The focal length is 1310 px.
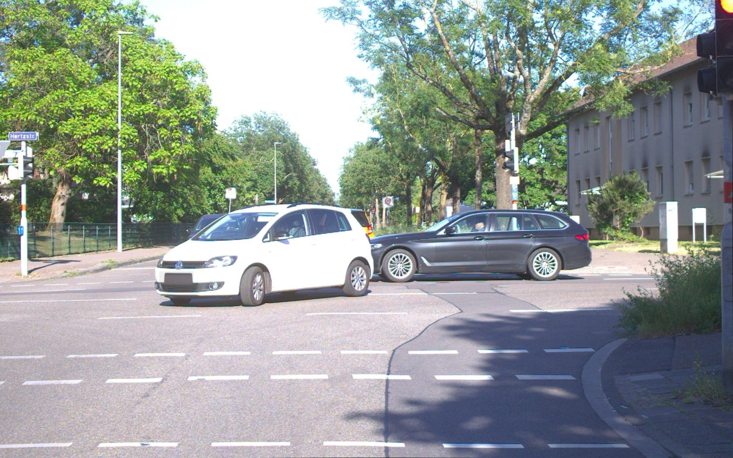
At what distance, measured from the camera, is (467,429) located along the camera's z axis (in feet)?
29.2

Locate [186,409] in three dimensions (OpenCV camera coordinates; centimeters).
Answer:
(-133, 138, 979)

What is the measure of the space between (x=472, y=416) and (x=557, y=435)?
0.93 meters

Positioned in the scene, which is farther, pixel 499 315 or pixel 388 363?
pixel 499 315

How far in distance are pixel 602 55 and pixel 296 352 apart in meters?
23.0

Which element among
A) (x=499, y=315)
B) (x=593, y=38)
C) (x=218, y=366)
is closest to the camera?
(x=218, y=366)

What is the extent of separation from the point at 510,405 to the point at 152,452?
314 cm

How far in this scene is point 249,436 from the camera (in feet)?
28.6

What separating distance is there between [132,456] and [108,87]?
46.9 meters

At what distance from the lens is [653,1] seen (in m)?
41.0

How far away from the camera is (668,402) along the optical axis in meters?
10.0

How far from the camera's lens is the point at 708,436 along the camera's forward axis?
28.0 feet

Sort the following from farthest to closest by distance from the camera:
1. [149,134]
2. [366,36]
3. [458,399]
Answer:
1. [149,134]
2. [366,36]
3. [458,399]

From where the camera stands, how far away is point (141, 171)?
172ft

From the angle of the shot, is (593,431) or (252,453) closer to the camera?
(252,453)

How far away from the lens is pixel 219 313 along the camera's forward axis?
19099mm

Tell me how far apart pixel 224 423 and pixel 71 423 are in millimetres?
1102

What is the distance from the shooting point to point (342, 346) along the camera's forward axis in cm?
1417

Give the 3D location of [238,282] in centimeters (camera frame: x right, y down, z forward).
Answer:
(-191, 89, 1996)

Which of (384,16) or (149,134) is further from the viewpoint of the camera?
(149,134)

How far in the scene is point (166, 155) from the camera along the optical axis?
5297 centimetres

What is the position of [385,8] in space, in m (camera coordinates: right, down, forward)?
(0.62, -6.38, 38.91)

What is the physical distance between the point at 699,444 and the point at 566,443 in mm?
833
